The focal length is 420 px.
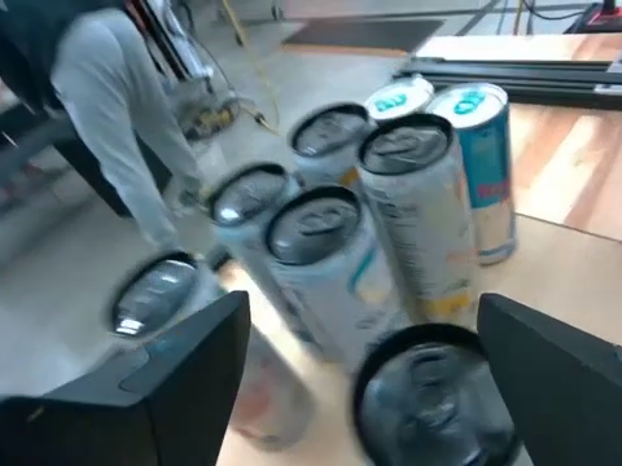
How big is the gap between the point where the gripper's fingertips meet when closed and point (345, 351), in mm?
140

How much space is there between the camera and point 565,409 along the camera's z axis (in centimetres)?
7.1

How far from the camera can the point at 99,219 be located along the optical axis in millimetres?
2618

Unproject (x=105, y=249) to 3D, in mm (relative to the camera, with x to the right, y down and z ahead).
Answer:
(-1130, 90, 2346)

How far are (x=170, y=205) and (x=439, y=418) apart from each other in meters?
2.429

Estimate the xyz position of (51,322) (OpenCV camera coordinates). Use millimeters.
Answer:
(-1259, 437, 2064)

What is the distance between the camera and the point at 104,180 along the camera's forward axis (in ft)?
7.670

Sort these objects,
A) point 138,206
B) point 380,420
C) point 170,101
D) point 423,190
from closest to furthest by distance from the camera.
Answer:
point 380,420 < point 423,190 < point 138,206 < point 170,101

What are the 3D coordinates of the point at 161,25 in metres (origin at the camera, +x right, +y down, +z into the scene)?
(-1.116, -1.554, 3.170)

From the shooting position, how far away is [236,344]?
0.093m

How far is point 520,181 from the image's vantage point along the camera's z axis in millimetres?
446

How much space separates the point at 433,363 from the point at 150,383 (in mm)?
100

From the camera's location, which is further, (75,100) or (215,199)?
(75,100)

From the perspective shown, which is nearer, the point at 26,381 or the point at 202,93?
the point at 26,381

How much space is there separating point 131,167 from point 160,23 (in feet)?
6.986

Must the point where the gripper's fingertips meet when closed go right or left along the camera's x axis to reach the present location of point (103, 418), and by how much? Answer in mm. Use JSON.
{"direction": "left", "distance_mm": 38}

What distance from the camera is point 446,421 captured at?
0.122 m

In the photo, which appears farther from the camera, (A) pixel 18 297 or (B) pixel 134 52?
(A) pixel 18 297

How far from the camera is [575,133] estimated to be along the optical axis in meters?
0.462

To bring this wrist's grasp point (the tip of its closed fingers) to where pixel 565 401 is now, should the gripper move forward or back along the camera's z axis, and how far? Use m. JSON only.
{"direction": "back", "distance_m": 0.038}

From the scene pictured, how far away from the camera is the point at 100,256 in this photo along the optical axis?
230.9 cm

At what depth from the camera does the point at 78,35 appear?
133.2 cm

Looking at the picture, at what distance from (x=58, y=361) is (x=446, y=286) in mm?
2046

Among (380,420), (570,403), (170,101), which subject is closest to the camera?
(570,403)

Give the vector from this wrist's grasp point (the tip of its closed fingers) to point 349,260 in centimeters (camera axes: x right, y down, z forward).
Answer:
(0.4, -0.7, 8.7)

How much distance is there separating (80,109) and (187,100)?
1969 mm

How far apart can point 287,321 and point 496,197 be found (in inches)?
6.72
